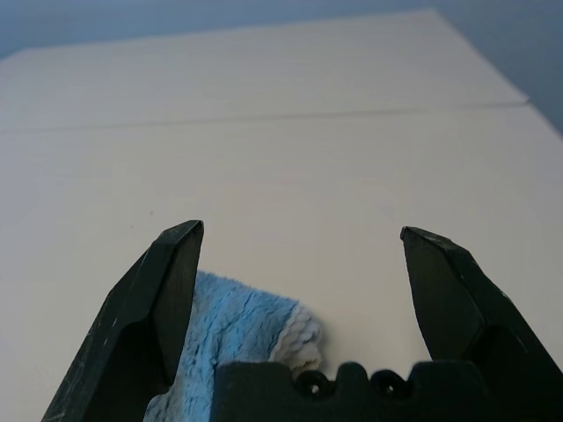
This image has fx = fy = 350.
The estimated depth of point (x=552, y=179) from the camera is 27.8 cm.
The estimated depth of point (x=22, y=367) from the camera is 22.3 cm.
The estimated depth of point (x=112, y=320) from the camera is 7.2 cm.
The estimated depth of point (x=352, y=327) from the camera is 20.9 cm.
The estimated depth of point (x=201, y=185) from the camera is 34.9 cm.
The estimated depth of point (x=447, y=331) from the camera is 9.1 cm.
